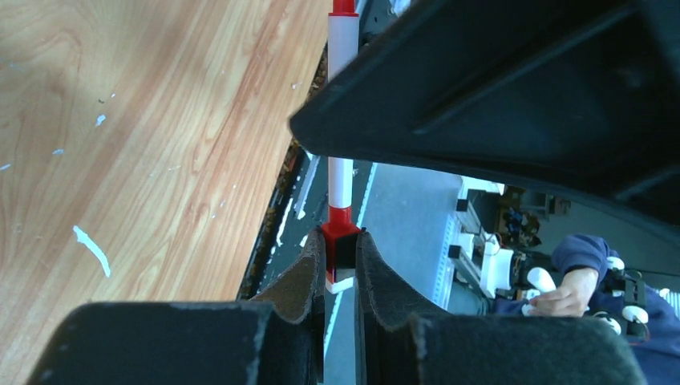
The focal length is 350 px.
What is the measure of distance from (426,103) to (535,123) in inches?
1.06

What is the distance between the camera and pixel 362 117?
3.64 inches

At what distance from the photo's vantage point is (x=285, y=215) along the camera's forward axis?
31.7cm

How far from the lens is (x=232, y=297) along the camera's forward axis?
0.270 m

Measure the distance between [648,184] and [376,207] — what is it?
38.2 cm

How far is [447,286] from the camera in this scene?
2.520 ft

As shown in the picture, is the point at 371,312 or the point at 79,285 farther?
the point at 79,285

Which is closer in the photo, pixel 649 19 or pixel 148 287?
pixel 649 19

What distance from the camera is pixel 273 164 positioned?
0.299 metres

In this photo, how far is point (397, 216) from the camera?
0.519 metres

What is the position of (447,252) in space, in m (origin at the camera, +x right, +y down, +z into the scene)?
(0.223, 0.124, 0.763)

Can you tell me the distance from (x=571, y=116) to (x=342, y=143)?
57 millimetres

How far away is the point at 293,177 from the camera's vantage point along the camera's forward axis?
12.86 inches

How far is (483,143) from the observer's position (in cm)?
9.1

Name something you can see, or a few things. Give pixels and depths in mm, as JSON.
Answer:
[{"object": "barrel", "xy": [341, 180], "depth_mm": 130}, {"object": "red pen cap", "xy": [340, 237], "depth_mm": 130}]

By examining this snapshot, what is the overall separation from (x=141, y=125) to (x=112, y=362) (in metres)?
0.209

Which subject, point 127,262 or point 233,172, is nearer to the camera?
point 127,262

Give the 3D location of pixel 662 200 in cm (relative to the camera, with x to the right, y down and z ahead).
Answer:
(7.5, 0.1, 8.1)
